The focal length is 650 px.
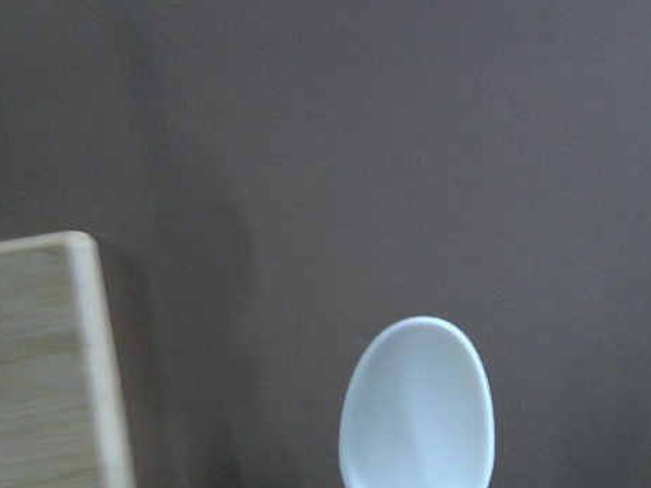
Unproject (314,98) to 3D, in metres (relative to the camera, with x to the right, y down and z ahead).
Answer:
(-0.003, -0.047, 0.211)

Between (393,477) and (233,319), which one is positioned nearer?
(393,477)

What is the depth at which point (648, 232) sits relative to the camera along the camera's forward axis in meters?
0.225

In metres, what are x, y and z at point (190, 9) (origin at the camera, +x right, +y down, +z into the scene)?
(-0.042, -0.073, 0.205)

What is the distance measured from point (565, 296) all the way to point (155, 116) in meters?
0.151

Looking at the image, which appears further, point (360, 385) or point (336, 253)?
point (336, 253)

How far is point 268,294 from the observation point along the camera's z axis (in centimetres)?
21.5

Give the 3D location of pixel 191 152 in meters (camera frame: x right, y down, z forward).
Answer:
(-0.042, -0.029, 0.209)

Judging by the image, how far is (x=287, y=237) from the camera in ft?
0.702

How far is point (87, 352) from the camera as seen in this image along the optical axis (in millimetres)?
199

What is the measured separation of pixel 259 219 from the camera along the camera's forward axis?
213 millimetres

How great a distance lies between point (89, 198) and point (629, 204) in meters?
0.181

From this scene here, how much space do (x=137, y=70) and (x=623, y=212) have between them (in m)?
0.170

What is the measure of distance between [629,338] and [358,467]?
13.2 centimetres

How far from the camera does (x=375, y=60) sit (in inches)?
8.31

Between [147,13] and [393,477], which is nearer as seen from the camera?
[393,477]

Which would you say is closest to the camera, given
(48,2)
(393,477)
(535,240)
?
(393,477)

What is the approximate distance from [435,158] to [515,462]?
0.113 meters

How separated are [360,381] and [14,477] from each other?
11.9 centimetres

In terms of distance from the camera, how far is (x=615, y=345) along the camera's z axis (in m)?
0.228

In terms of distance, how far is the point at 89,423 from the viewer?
0.658 feet

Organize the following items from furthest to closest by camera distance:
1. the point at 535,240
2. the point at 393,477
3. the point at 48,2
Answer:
the point at 535,240 → the point at 48,2 → the point at 393,477

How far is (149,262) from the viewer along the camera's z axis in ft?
0.692
